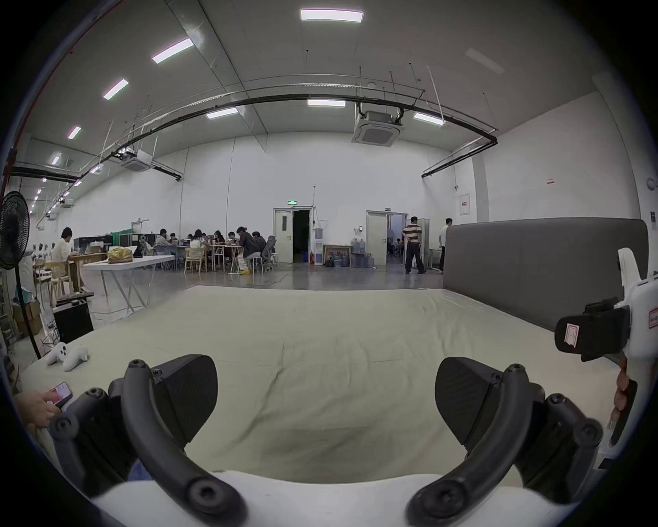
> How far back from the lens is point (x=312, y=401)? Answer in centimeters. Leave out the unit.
35.3
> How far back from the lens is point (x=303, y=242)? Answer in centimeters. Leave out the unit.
773.2
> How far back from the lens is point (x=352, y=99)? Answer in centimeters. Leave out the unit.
290.2
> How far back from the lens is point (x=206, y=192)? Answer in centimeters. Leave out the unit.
674.2
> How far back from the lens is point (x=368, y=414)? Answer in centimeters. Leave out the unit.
31.3
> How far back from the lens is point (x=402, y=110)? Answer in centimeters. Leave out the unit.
295.5
